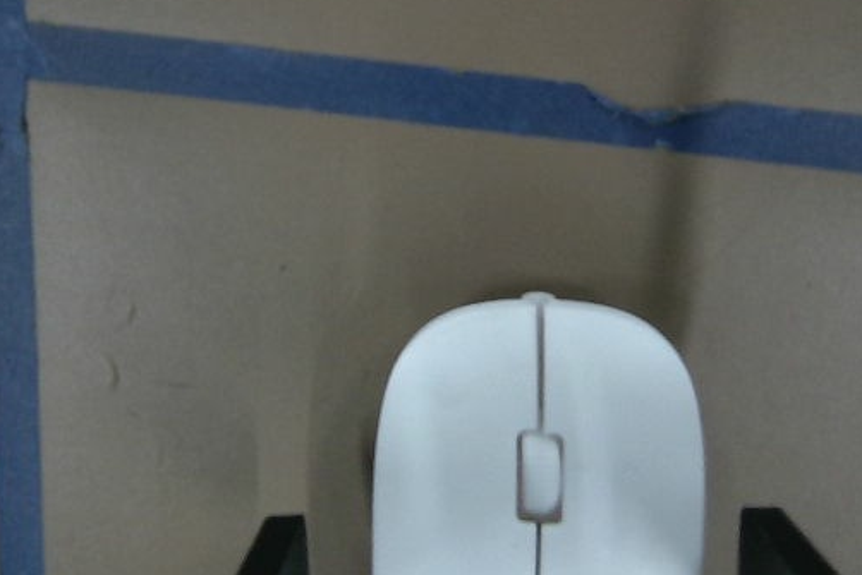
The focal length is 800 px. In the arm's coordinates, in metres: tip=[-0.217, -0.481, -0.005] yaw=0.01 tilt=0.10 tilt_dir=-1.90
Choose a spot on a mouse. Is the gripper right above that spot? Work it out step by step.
Mouse: pixel (538, 459)
Where the gripper would land: (519, 536)
Gap right in the picture ~ 0.003 m
Gap up in the picture ~ 0.027 m
Picture right, in the arm's axes = (cos(yaw), sin(yaw)) = (cos(0.01), sin(0.01)) = (1.000, 0.010)
Picture up, in the arm's axes = (-sin(yaw), cos(yaw)) = (-0.010, 1.000)
Move = gap right * picture right + gap up * picture up = 0.003 * (1.000, 0.010) + 0.027 * (-0.010, 1.000) = (0.003, 0.027) m
New position = tip + move = (-0.217, -0.481) + (0.003, 0.027) = (-0.214, -0.454) m
Length of the move = sqrt(0.003**2 + 0.027**2) = 0.027 m
Lined up (within 0.02 m)? 0.027 >= 0.02, so no
